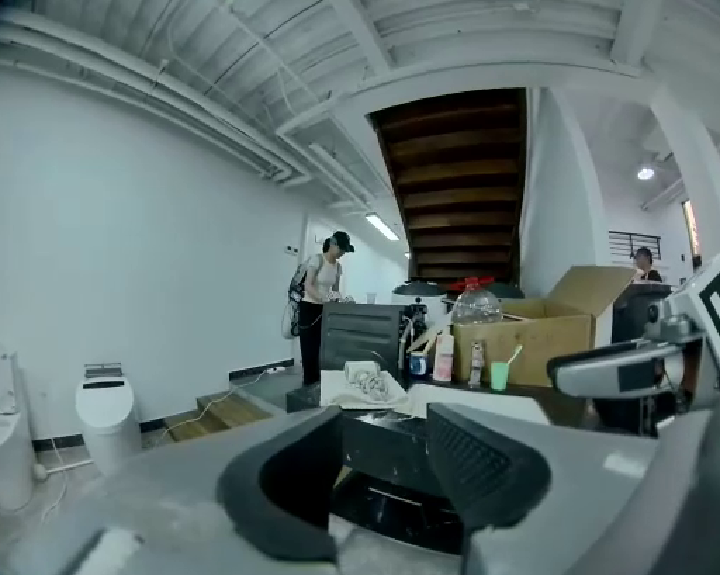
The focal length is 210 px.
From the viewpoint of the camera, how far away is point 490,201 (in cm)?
173.3

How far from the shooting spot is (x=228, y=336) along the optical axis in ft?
6.21

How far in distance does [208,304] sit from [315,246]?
1.66m

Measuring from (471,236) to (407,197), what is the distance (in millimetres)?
843

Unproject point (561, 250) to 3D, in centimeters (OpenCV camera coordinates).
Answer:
(132.3, -26.3, 104.6)

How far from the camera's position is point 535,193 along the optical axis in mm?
1539

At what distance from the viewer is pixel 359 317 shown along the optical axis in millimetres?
1167

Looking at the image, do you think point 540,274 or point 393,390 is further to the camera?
point 540,274

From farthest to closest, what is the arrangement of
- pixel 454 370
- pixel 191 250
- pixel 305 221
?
pixel 305 221, pixel 191 250, pixel 454 370

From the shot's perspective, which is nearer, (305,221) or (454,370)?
(454,370)

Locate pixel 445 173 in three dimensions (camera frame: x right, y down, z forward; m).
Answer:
(0.762, -1.059, 1.730)

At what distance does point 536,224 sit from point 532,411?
6.142 ft

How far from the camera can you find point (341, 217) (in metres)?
3.57

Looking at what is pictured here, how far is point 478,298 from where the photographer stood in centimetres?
90.7

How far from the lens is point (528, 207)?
1.80m

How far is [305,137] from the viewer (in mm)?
1975

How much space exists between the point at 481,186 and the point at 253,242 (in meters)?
2.38

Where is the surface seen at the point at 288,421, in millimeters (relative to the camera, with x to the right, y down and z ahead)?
(-36, 64, 90)

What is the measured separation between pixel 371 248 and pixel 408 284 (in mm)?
2892

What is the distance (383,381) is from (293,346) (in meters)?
2.33

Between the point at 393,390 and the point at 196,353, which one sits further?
the point at 196,353

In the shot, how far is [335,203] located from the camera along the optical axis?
3118 mm

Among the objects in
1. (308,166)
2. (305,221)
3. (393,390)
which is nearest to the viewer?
(393,390)
